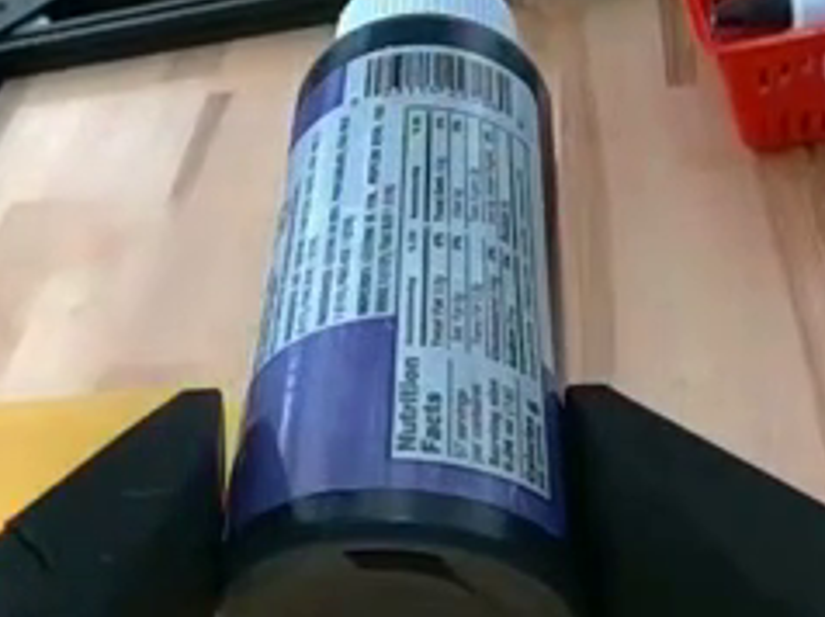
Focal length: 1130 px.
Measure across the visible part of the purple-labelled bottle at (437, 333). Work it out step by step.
True size ~ 2.9 cm
Edge pixels: (258, 346), (556, 325)
Apparent size = sqrt((556 - 258)**2 + (346 - 325)**2) = 299 px
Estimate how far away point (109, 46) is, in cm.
62.3
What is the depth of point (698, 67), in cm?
46.8
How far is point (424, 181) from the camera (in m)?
0.119
